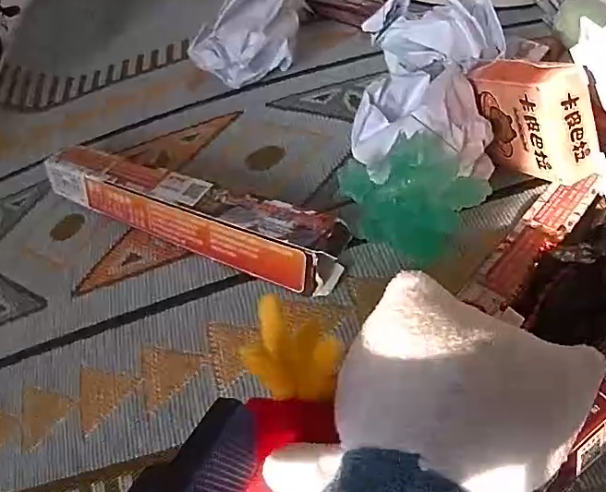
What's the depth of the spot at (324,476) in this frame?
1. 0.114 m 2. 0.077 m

1

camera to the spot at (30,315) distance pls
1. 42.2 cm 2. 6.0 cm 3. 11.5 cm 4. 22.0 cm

4

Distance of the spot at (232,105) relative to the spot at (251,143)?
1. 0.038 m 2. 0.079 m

1

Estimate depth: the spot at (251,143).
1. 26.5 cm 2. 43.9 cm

1

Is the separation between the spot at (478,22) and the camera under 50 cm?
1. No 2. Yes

2

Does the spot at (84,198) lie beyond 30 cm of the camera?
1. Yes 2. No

2

